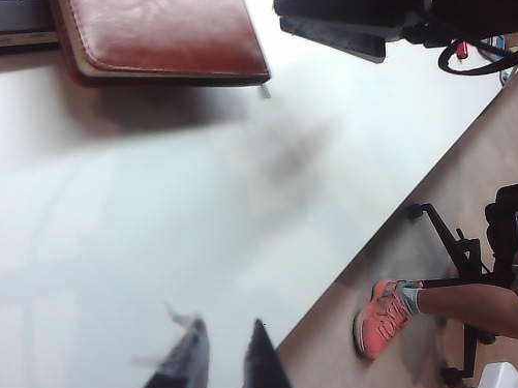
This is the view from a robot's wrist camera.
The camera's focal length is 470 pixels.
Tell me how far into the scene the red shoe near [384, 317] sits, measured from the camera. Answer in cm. 142.7 centimeters.
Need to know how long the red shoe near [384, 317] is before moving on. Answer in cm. 22.7 centimeters.
